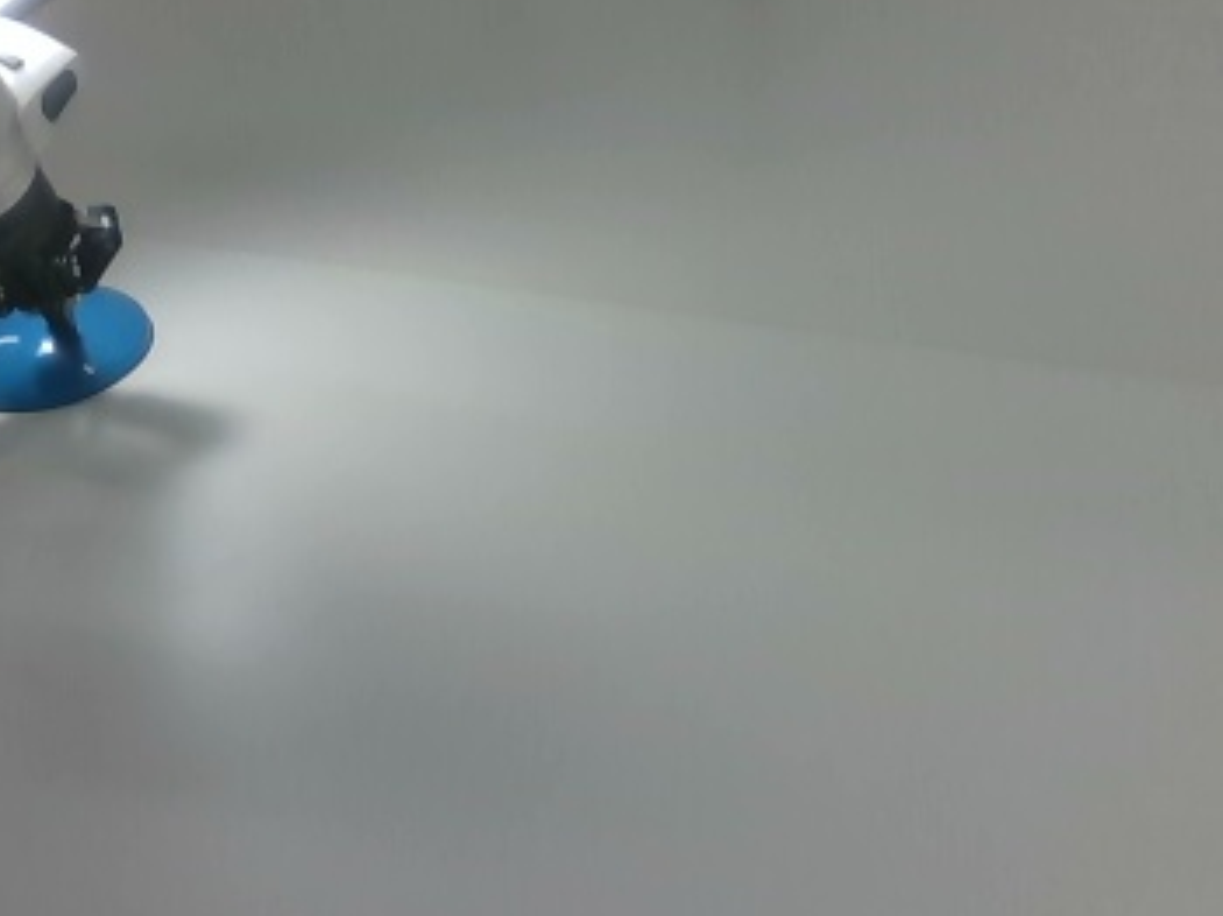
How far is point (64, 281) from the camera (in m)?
1.332
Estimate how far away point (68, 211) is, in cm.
128.8
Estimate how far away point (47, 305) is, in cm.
134.7
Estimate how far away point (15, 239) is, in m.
1.234
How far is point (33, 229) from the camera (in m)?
1.240
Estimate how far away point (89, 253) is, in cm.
130.8
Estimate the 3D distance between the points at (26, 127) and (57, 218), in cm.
9.3
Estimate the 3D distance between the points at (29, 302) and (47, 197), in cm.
10.7
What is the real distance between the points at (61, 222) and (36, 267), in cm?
3.6
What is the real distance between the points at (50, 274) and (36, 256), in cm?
2.6
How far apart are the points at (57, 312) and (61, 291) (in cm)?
2.6
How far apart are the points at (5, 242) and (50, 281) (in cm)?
8.1
